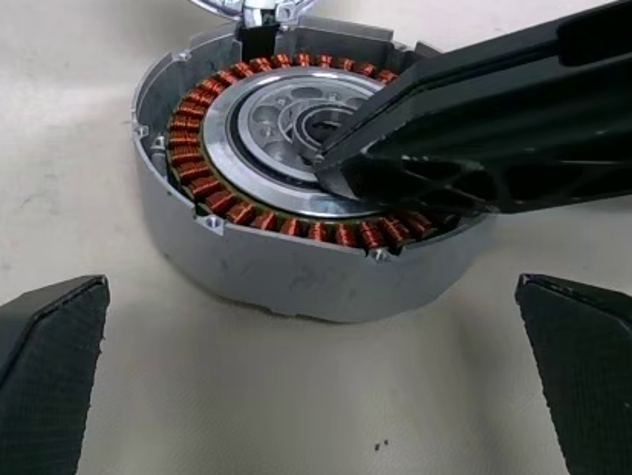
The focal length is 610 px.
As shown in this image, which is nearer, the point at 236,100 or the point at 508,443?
the point at 508,443

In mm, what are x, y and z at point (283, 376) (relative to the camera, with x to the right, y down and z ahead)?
(-7, 29, 128)

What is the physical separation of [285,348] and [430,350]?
0.033 m

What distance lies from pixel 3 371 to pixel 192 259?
0.069 meters

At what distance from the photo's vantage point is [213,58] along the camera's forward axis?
0.171 metres

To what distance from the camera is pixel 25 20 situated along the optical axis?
20.9 cm

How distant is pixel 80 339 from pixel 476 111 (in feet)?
0.242

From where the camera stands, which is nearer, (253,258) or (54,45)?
(253,258)

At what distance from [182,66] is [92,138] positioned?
0.036m

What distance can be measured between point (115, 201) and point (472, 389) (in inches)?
3.92

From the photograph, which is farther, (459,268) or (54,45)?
(54,45)

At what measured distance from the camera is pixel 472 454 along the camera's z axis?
0.395 feet

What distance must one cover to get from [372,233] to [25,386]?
81 millimetres

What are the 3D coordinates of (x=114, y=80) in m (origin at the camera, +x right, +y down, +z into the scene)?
(-0.066, -0.051, 0.193)

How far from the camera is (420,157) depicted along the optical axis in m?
0.110

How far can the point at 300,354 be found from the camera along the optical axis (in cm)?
13.2

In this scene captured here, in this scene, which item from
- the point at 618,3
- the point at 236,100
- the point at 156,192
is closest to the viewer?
the point at 618,3

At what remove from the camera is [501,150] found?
0.103 m

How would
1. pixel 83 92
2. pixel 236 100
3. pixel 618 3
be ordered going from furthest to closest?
pixel 83 92 → pixel 236 100 → pixel 618 3

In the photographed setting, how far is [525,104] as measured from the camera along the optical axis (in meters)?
0.101

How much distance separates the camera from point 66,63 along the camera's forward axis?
19.5 cm

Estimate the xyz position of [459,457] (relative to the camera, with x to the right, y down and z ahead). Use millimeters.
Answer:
(28, 43, 120)

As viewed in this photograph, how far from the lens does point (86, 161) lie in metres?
0.166
